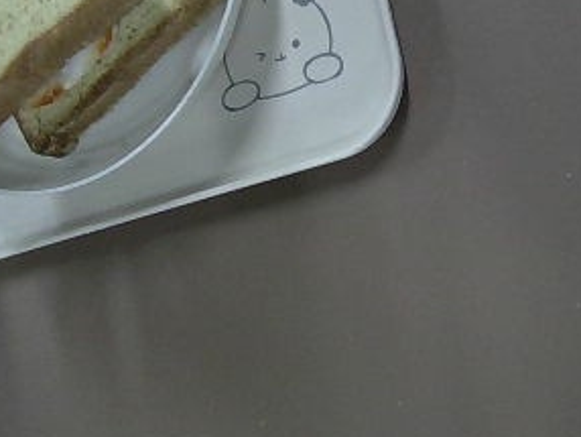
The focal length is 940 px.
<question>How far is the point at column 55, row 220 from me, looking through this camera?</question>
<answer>roughly 466 millimeters</answer>
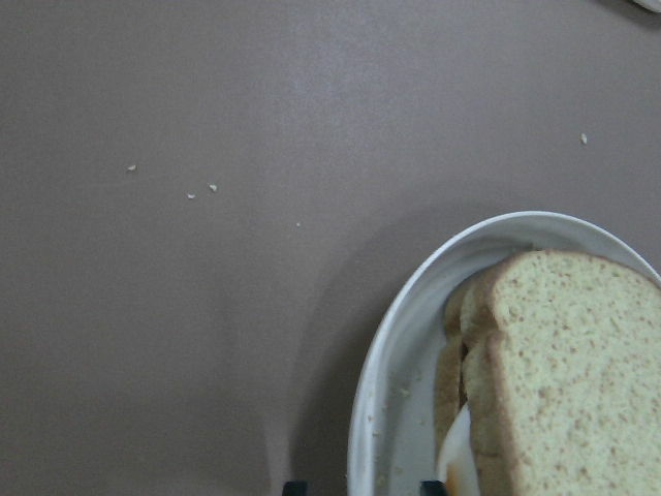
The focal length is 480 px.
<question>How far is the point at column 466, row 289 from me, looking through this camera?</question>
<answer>roughly 173 millimeters</answer>
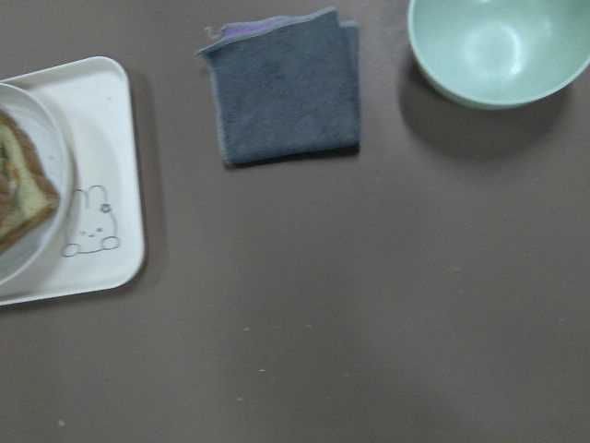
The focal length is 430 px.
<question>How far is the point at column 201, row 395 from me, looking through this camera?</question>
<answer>roughly 370 millimeters</answer>
